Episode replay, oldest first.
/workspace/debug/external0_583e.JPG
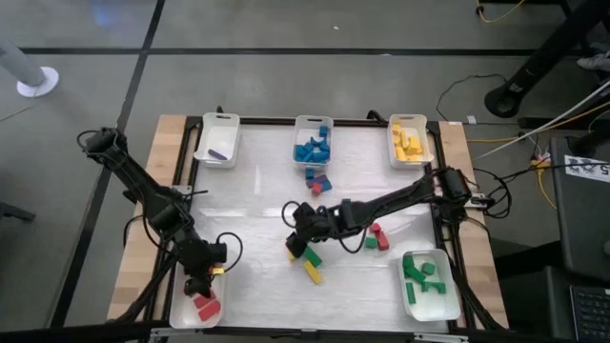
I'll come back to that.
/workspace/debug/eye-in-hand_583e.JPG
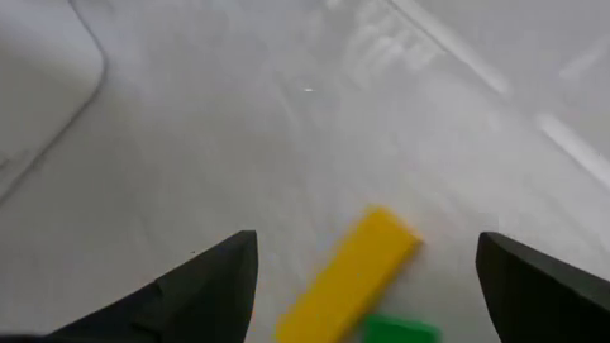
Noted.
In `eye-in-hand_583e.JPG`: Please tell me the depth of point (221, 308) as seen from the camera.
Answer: roughly 0.081 meters
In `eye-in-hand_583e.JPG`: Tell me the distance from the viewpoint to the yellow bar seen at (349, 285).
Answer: roughly 0.175 meters
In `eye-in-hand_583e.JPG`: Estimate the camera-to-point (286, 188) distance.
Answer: roughly 0.217 meters
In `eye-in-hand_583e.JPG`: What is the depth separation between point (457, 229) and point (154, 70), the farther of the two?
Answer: roughly 0.099 meters
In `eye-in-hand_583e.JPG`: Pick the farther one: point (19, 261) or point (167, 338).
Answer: point (19, 261)
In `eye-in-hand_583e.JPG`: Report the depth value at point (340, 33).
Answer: roughly 0.222 meters
